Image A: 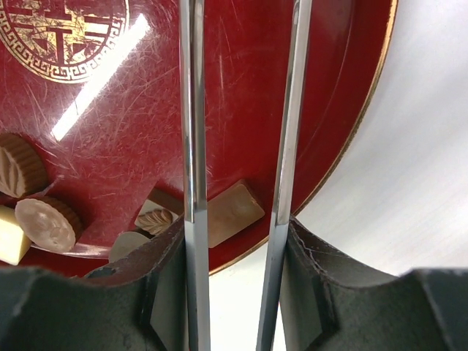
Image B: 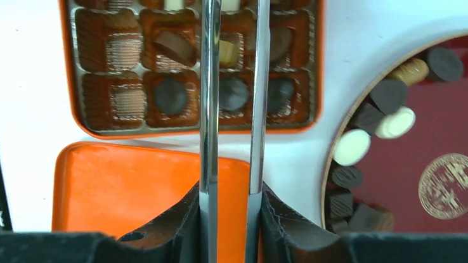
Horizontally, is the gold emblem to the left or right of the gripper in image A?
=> Left.
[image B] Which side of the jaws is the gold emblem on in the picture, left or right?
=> Right.
